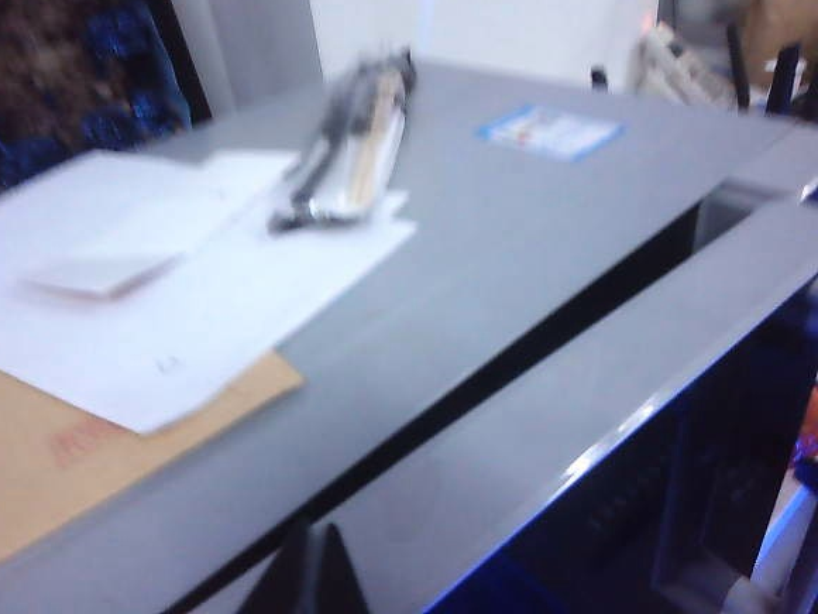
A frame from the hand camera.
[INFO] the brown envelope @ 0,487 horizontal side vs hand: left
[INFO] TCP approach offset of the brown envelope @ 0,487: 0.058m
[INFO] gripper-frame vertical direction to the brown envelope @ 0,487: down
